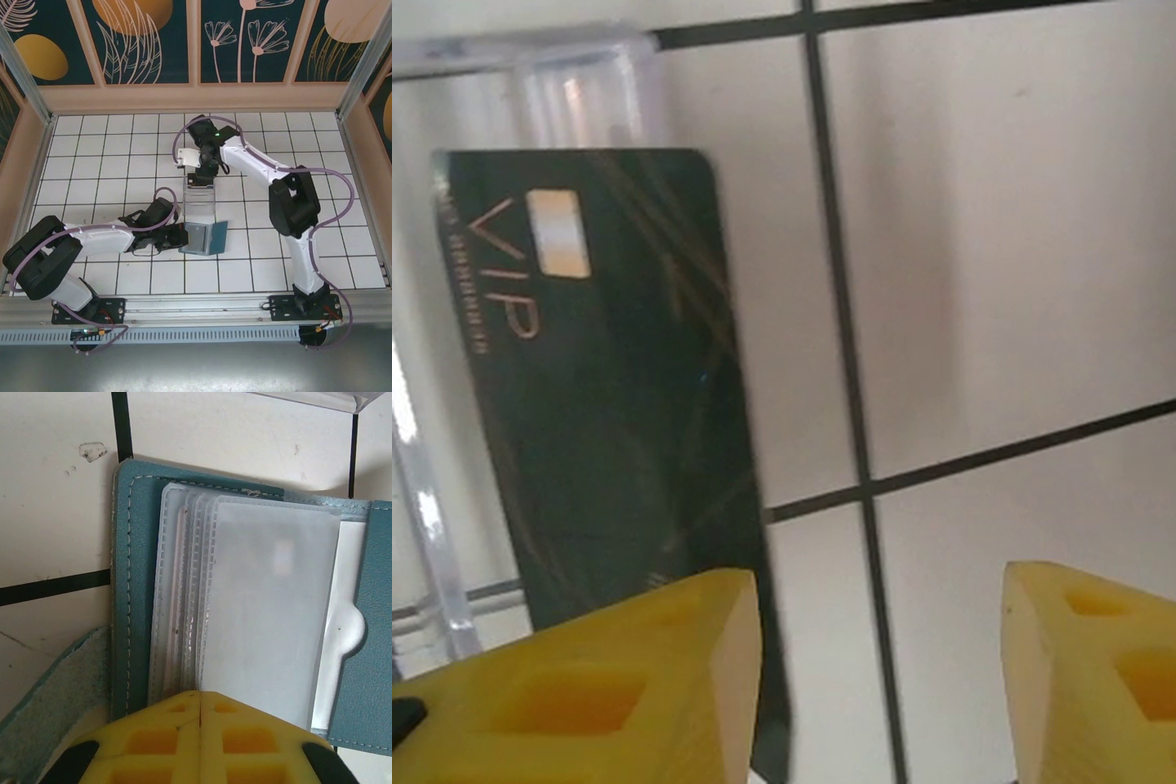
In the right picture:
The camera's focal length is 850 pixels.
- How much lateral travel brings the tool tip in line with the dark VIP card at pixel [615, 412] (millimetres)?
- left 33 mm
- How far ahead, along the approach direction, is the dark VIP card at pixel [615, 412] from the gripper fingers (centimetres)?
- 2.0 cm
